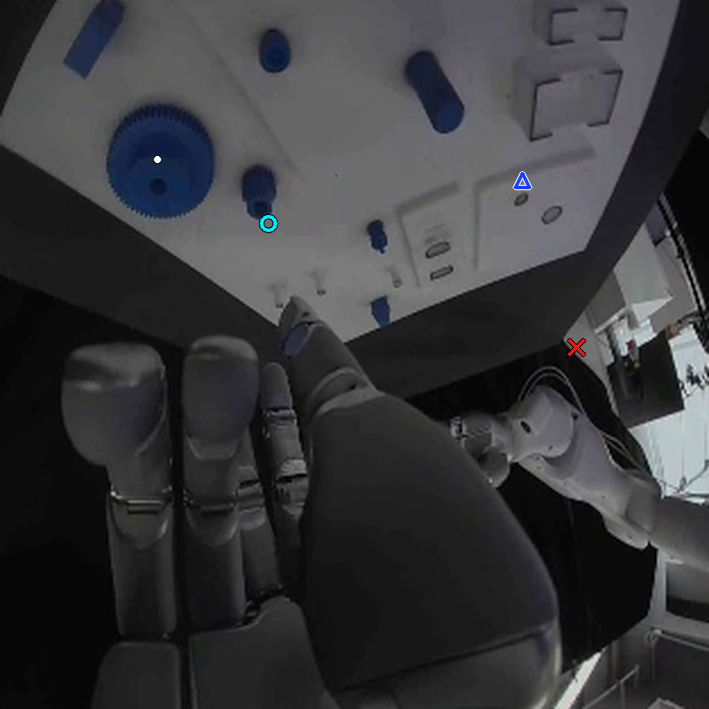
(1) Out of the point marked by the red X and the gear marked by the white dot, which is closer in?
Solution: The gear marked by the white dot
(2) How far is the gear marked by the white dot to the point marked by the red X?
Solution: 187.3cm
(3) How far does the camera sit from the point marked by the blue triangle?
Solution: 21.8cm
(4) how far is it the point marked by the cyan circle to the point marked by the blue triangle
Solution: 20.2cm
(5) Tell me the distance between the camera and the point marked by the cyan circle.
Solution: 21.3cm
